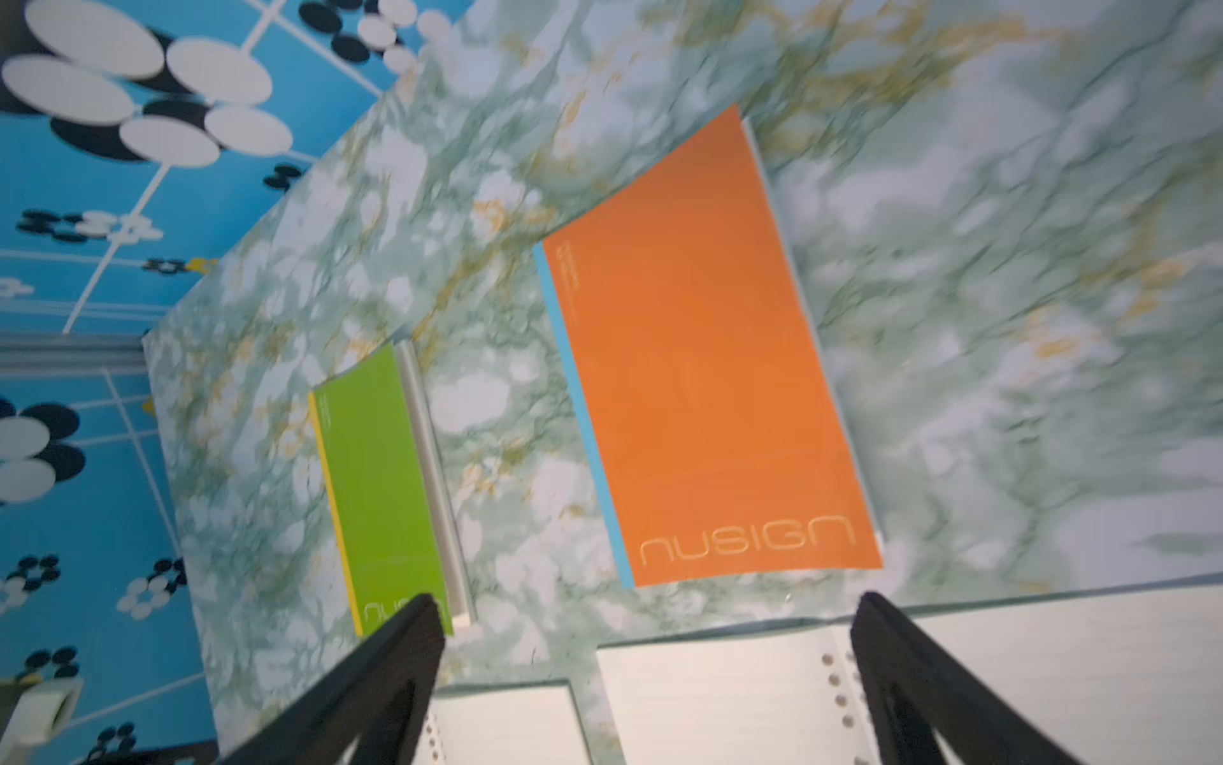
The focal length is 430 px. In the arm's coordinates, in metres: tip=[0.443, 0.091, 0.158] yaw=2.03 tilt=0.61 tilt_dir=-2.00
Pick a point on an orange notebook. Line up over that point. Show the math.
Orange notebook: at (720, 452)
Where the gripper would land: (741, 479)
Error right in the picture ≈ -0.011 m
Error up in the picture ≈ 0.012 m
Picture right, in the arm's axes = (cos(yaw), sin(yaw)) = (cos(2.03), sin(2.03)) = (-0.443, 0.896)
Picture up, in the arm's axes = (-sin(yaw), cos(yaw)) = (-0.896, -0.443)
Move = error right * picture right + error up * picture up = -0.011 * (-0.443, 0.896) + 0.012 * (-0.896, -0.443) = (-0.006, -0.015) m
New position = tip + move = (0.443, 0.091) + (-0.006, -0.015) = (0.437, 0.076) m
Length of the move = sqrt((-0.006)^2 + (-0.015)^2) = 0.016 m
Lined up to begin with (within 0.02 m)? 0.016 < 0.02, so yes
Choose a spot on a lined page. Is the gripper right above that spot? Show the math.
Lined page: at (728, 699)
Where the gripper would land: (741, 479)
Error right in the picture ≈ -0.007 m
Error up in the picture ≈ -0.115 m
Picture right, in the arm's axes = (cos(yaw), sin(yaw)) = (cos(2.03), sin(2.03)) = (-0.443, 0.896)
Picture up, in the arm's axes = (-sin(yaw), cos(yaw)) = (-0.896, -0.443)
Move = error right * picture right + error up * picture up = -0.007 * (-0.443, 0.896) + (-0.115) * (-0.896, -0.443) = (0.106, 0.045) m
New position = tip + move = (0.443, 0.091) + (0.106, 0.045) = (0.549, 0.136) m
Length of the move = sqrt(0.106^2 + 0.045^2) = 0.115 m
Lined up (within 0.02 m)? 0.115 >= 0.02, so no
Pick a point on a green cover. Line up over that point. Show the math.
Green cover: at (358, 407)
Where the gripper would land: (741, 479)
Error right in the picture ≈ -0.307 m
Error up in the picture ≈ 0.024 m
Picture right, in the arm's axes = (cos(yaw), sin(yaw)) = (cos(2.03), sin(2.03)) = (-0.443, 0.896)
Picture up, in the arm's axes = (-sin(yaw), cos(yaw)) = (-0.896, -0.443)
Move = error right * picture right + error up * picture up = -0.307 * (-0.443, 0.896) + 0.024 * (-0.896, -0.443) = (0.114, -0.286) m
New position = tip + move = (0.443, 0.091) + (0.114, -0.286) = (0.557, -0.195) m
Length of the move = sqrt(0.114^2 + (-0.286)^2) = 0.308 m
Lined up to begin with (within 0.02 m)? 0.308 >= 0.02, so no
